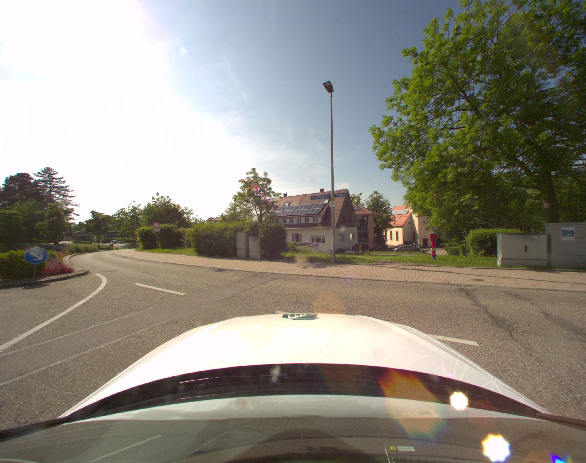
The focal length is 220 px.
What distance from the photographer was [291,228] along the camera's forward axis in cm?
3802

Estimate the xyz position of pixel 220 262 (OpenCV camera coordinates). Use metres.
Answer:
(-4.04, 1.67, 11.56)

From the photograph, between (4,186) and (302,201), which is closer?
(302,201)

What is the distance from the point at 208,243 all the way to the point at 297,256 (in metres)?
6.12

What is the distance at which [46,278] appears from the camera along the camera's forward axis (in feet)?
26.6

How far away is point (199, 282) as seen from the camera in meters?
7.04

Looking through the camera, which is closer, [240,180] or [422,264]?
[422,264]

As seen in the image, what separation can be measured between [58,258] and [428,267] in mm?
16382

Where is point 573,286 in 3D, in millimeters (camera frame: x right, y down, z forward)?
(6288, 1259, 4998)

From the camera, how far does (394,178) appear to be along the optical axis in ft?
43.7

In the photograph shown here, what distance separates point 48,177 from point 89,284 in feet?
301

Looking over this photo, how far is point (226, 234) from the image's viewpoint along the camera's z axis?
13240 millimetres

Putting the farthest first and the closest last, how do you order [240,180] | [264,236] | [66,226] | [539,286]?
[66,226] > [240,180] > [264,236] > [539,286]

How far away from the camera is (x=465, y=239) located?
1762 cm

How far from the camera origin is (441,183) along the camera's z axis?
9514mm

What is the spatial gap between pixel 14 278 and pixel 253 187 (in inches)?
394

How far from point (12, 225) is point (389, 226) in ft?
324

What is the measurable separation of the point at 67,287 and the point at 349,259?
10.1 m

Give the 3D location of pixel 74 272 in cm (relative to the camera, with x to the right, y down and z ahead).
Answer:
(-953, 178, 937)

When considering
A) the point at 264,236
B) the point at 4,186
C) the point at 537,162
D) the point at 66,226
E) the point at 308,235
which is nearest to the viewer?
the point at 537,162

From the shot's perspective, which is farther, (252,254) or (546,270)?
(252,254)

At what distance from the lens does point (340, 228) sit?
35.5m

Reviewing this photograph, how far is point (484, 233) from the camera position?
13.8 meters
